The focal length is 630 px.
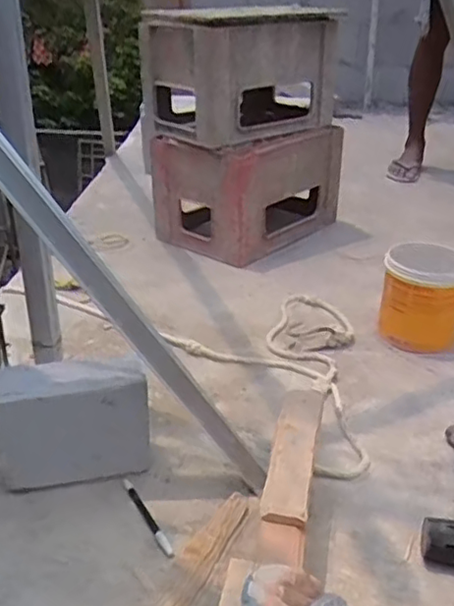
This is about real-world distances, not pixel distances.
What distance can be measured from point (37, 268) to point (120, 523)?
1.359 feet

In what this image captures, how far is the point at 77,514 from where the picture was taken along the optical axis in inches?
32.38

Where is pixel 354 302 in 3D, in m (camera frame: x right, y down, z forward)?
(0.293, -0.002, 1.447)

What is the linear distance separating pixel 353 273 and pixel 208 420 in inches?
31.47

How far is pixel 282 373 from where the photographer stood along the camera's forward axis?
112.3cm

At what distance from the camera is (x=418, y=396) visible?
1.081 metres

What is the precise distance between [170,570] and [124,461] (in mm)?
188

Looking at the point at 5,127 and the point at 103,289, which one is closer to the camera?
the point at 103,289

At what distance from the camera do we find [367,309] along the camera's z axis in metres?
1.420

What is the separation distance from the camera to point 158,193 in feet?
5.593

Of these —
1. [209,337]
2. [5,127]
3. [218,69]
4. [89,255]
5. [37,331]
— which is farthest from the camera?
[218,69]

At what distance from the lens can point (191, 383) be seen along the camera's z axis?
0.807 meters

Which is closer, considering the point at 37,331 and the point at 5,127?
the point at 5,127

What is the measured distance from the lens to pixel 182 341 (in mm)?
1209

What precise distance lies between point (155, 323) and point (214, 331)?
125 mm

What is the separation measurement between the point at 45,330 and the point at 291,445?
0.489 metres

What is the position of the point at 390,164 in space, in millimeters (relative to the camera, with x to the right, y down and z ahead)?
(619, -523, 2393)

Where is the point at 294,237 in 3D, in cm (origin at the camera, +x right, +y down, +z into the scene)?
(18.2, -17.7, 170.1)

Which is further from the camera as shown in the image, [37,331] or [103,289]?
[37,331]

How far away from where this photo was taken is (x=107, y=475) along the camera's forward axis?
2.875 feet

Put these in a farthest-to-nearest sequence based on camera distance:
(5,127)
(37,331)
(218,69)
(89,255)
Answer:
(218,69)
(37,331)
(5,127)
(89,255)

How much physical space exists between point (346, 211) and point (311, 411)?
4.487ft

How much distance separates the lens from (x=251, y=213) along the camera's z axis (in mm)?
1536
